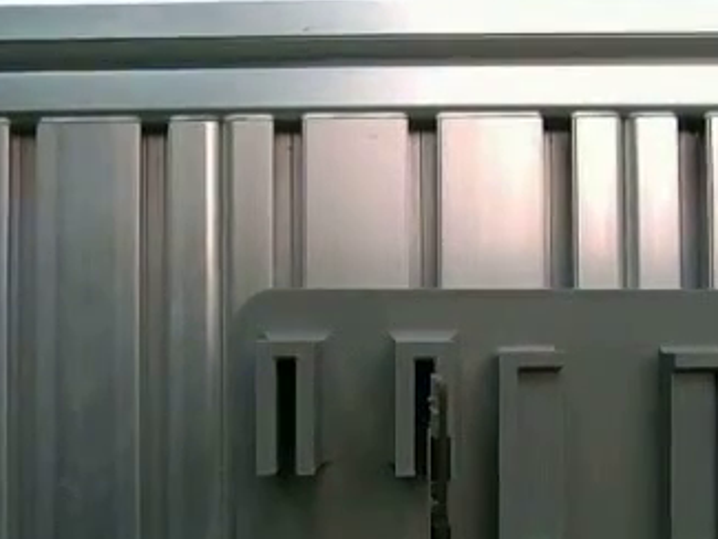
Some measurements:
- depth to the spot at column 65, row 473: 25.3 cm
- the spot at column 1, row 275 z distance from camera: 25.8 cm
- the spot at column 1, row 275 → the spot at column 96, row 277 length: 2.8 cm
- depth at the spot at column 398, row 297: 24.8 cm
